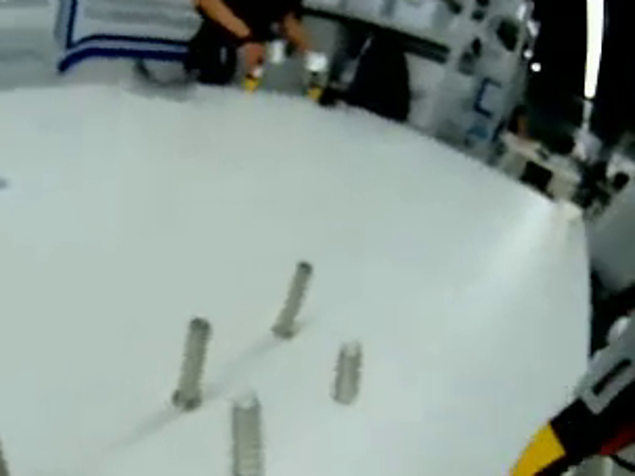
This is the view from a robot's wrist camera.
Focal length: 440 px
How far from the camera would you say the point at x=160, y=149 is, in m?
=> 0.544 metres.
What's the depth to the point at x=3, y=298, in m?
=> 0.235 metres.
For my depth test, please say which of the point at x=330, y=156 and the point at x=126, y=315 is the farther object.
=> The point at x=330, y=156.
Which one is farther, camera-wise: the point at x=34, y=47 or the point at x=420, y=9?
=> The point at x=420, y=9.
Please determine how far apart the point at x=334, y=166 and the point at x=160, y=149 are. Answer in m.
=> 0.257 metres.
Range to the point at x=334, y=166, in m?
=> 0.669 metres.
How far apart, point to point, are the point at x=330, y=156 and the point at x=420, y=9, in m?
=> 1.912 metres.
